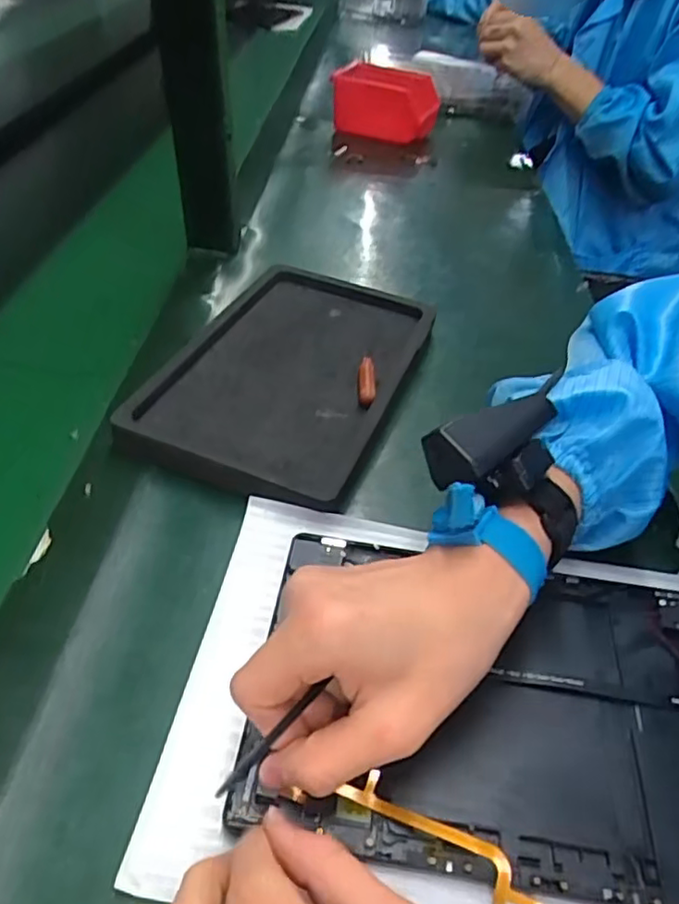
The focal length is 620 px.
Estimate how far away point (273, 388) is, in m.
0.453
